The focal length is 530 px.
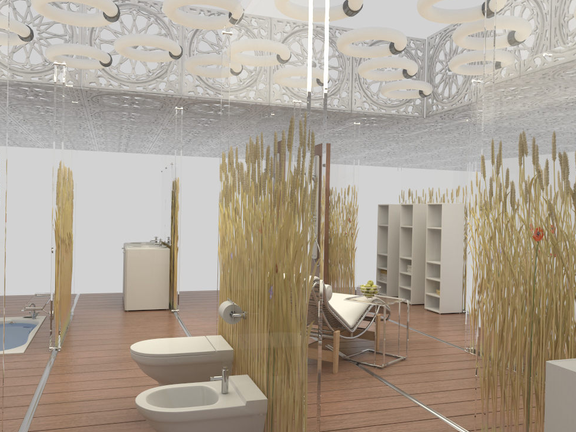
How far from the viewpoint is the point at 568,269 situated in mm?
2415

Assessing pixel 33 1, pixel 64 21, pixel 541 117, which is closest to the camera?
pixel 541 117

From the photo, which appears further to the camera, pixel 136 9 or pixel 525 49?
pixel 136 9

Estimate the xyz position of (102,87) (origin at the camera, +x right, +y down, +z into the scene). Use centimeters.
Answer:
(-235, -163, 663)

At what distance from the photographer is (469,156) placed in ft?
23.3

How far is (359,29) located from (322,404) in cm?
349

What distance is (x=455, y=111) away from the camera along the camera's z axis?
747 cm

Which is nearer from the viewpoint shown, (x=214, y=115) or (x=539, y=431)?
(x=539, y=431)

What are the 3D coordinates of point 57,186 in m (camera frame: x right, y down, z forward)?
(-2.06, -0.26, 4.68)

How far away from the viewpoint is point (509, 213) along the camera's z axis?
2.78 metres

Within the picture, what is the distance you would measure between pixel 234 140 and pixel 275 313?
52.4 inches

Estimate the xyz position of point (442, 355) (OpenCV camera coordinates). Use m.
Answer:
(1.44, 1.30, 4.90)

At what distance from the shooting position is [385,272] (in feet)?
27.8

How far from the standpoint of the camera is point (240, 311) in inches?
119

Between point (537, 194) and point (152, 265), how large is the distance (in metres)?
5.15

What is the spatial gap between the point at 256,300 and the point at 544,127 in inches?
66.3

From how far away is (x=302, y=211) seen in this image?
215 centimetres

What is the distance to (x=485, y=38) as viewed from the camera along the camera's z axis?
2993mm

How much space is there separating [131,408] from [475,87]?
404 cm

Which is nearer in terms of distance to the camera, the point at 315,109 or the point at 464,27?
the point at 315,109

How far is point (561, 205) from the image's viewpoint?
246cm

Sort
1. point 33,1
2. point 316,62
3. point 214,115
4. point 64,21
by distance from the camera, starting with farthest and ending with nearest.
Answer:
point 214,115 > point 64,21 > point 33,1 > point 316,62

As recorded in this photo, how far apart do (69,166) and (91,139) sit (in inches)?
252
